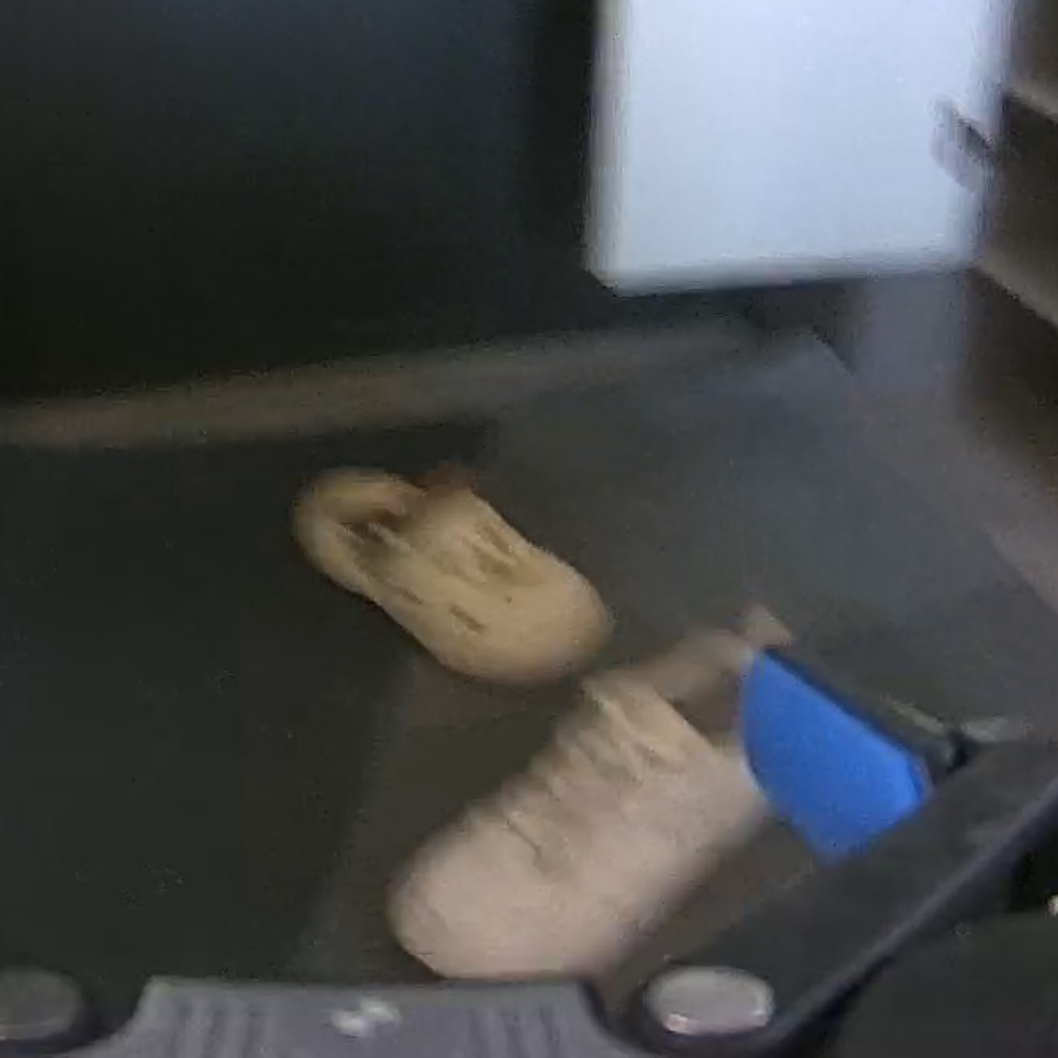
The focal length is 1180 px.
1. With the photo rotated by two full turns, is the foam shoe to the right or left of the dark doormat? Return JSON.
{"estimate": "right"}
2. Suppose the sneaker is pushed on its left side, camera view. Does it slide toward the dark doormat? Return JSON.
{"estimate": "no"}
